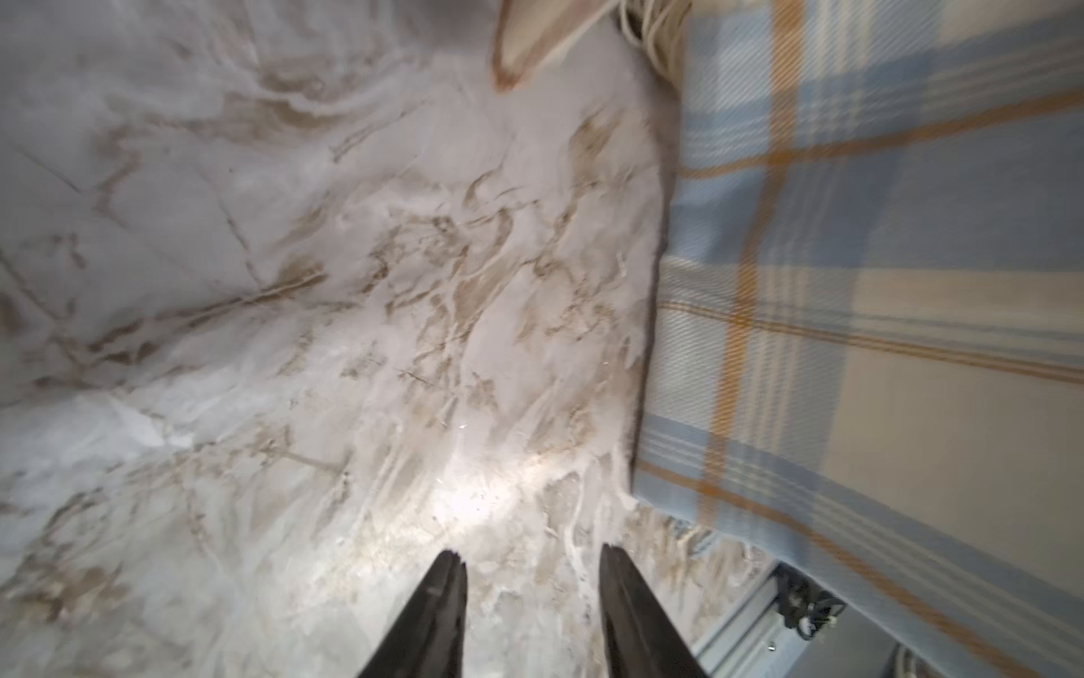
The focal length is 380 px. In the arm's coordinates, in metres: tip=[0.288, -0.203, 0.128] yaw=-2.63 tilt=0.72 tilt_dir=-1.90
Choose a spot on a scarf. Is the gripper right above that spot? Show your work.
Scarf: pixel (879, 293)
Spot straight below the gripper: (415, 462)
Error right in the image ≈ 0.177 m
Error up in the image ≈ 0.075 m
Image right, in the arm's axes = (cos(yaw), sin(yaw)) = (cos(-2.63), sin(-2.63)) = (-0.872, -0.490)
Image up, in the arm's axes = (-sin(yaw), cos(yaw)) = (0.490, -0.872)
Move = error right × image right + error up × image up = 0.177 × (-0.872, -0.490) + 0.075 × (0.490, -0.872) = (-0.118, -0.152) m
New position = tip + move = (0.288, -0.203) + (-0.118, -0.152) = (0.170, -0.355) m
Length of the move = √((-0.118)² + (-0.152)²) = 0.192 m
Lined up (within 0.02 m)? 0.192 ≥ 0.02, so no
